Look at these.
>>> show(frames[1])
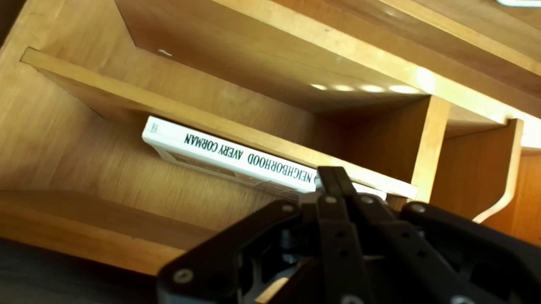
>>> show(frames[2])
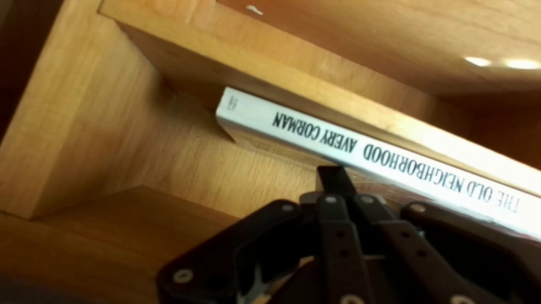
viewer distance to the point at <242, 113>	13.9 cm
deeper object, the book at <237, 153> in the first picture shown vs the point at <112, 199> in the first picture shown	the point at <112, 199> in the first picture shown
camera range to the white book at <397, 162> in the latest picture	14.2 cm
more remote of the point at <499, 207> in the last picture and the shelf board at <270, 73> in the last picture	the point at <499, 207> in the last picture
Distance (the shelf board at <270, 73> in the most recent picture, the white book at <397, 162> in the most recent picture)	7.1 cm
